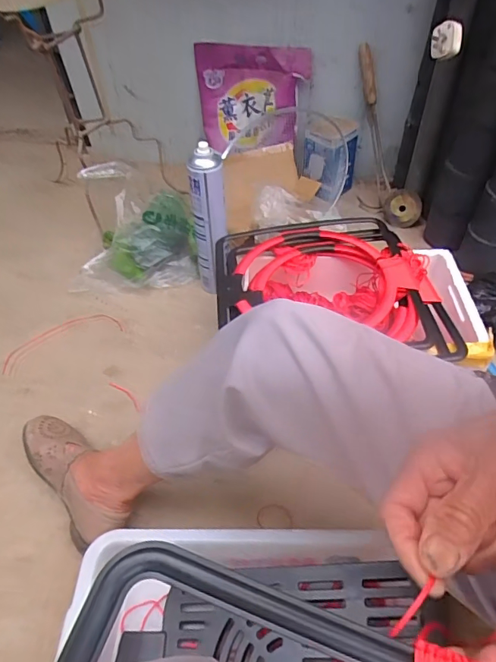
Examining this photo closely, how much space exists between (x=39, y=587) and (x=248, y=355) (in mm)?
506

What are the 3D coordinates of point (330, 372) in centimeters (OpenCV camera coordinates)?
(6.8, 3.4, 37.1)

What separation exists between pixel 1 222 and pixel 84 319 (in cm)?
52.6

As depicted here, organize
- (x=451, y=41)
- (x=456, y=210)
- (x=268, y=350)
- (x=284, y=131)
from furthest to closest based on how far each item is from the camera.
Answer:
(x=284, y=131) > (x=456, y=210) > (x=451, y=41) > (x=268, y=350)

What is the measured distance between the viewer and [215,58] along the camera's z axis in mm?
1159

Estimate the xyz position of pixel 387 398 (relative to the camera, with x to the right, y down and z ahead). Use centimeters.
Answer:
(11.1, 5.4, 35.7)

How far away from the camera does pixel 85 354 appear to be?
2.998ft

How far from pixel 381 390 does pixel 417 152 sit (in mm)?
908

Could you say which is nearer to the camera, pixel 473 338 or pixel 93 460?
pixel 93 460

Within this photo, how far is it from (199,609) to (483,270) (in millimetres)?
861

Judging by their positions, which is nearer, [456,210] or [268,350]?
[268,350]

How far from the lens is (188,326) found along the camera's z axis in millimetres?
945

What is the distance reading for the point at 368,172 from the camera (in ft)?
4.26

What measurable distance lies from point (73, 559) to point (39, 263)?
75.0 centimetres

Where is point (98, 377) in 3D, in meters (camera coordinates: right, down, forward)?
(-0.293, 0.091, 0.874)

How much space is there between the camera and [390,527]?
0.795ft

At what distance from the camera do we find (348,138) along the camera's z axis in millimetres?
1125

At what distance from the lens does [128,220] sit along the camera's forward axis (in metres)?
1.01

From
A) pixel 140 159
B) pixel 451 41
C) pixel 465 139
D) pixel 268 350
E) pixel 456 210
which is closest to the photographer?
pixel 268 350

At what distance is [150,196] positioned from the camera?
1075 millimetres

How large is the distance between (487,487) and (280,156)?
42.82 inches

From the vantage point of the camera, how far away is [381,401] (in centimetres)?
35.7

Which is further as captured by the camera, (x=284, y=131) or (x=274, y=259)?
(x=284, y=131)
